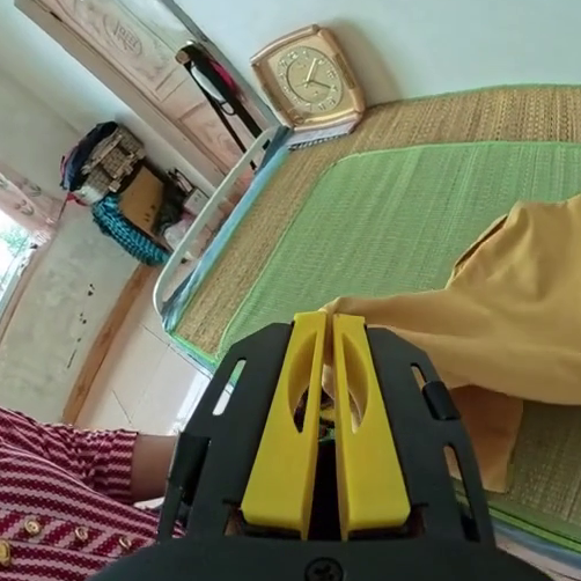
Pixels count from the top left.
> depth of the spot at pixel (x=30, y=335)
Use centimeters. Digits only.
233.2
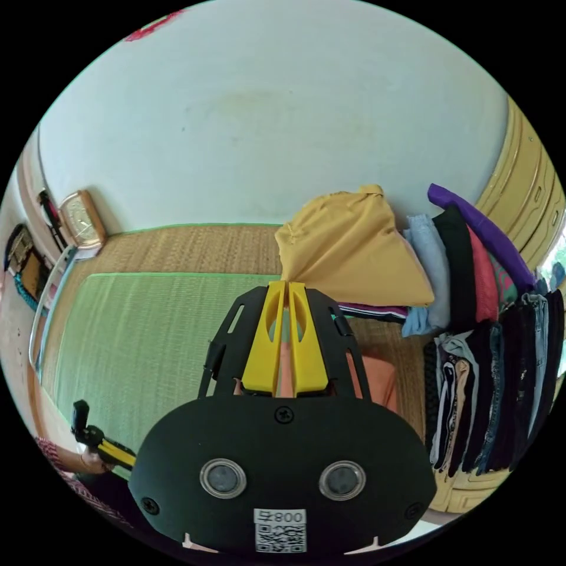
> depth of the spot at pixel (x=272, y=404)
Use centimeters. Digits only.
4.7
